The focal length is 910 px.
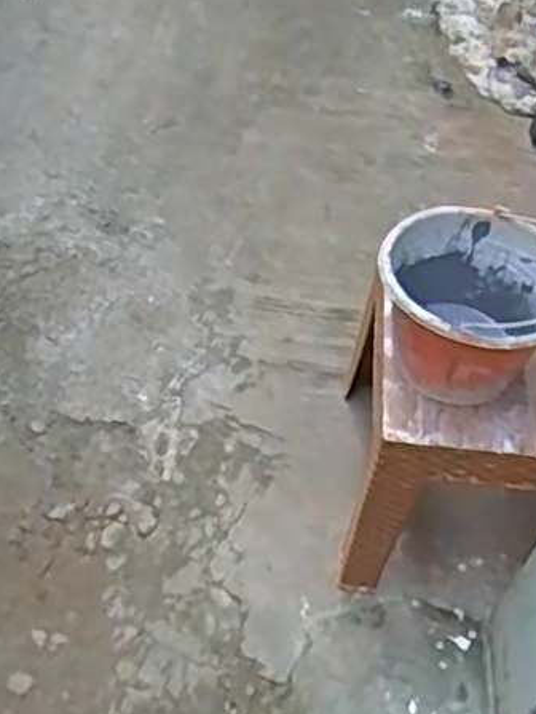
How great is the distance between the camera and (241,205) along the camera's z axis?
93.09 inches

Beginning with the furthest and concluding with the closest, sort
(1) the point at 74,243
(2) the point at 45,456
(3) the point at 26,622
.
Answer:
(1) the point at 74,243
(2) the point at 45,456
(3) the point at 26,622

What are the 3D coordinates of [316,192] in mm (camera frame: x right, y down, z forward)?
(128, -435, 2407)

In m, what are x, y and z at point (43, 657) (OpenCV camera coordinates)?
(-0.391, 0.522, 1.595)

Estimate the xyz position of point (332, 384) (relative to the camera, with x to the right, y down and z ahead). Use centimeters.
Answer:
(13.9, 5.8, 198.6)

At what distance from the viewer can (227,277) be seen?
2.18 meters

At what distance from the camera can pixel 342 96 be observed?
262.3 cm

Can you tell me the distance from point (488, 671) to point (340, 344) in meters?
0.76

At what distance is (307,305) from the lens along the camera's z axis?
6.968 feet

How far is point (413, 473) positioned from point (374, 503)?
0.10 meters

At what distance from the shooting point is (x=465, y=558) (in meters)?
1.79

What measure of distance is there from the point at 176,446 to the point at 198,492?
0.12 m

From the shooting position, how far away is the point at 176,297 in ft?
6.97

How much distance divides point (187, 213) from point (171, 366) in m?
0.50

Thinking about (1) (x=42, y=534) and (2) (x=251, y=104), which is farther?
(2) (x=251, y=104)

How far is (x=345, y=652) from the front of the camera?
1.62 metres

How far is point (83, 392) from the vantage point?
1.95m

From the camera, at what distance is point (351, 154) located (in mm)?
2484

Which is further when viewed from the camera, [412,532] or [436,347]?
[412,532]

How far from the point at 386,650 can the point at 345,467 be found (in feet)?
1.25

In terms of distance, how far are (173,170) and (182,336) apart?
583 millimetres

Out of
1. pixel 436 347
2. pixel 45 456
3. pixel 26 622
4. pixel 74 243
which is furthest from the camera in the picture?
pixel 74 243

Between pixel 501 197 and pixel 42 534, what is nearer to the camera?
pixel 42 534
